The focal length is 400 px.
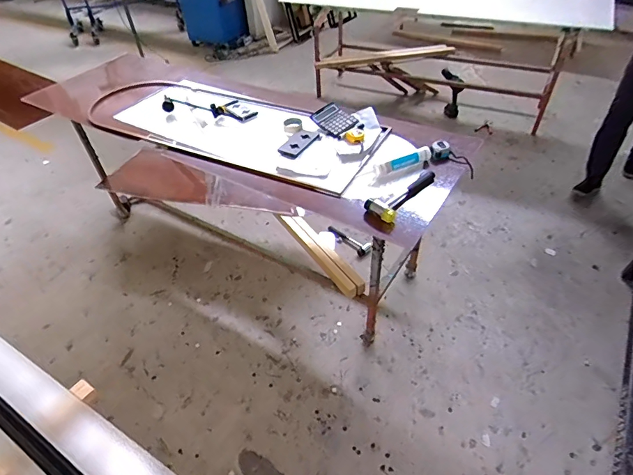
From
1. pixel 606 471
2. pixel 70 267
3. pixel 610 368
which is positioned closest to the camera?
pixel 606 471

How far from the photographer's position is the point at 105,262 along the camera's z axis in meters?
2.316

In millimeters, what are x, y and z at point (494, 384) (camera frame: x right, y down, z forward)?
(755, 626, 1677)

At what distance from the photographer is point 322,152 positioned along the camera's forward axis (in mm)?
1579

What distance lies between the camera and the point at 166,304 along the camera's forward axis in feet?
6.743

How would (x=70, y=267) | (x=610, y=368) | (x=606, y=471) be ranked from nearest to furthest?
1. (x=606, y=471)
2. (x=610, y=368)
3. (x=70, y=267)

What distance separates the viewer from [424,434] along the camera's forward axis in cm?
153.1

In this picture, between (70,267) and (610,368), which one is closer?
(610,368)

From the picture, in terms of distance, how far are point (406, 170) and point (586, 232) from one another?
150.2 centimetres

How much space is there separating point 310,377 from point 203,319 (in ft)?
2.125

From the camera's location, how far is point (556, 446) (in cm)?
146.7

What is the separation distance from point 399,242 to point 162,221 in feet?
5.993

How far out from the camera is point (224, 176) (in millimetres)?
1499

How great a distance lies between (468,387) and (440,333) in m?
0.274

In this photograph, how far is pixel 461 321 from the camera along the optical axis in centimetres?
192.0

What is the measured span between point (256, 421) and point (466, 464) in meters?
0.815

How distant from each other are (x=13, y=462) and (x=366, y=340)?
1352 mm

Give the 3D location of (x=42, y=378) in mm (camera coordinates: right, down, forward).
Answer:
(-608, 312, 855)

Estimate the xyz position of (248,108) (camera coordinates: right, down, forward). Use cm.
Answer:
(-31.8, -59.8, 185.9)

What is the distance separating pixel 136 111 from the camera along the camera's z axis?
1.917 m

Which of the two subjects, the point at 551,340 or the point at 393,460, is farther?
the point at 551,340

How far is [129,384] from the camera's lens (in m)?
1.748

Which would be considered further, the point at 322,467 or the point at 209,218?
the point at 209,218
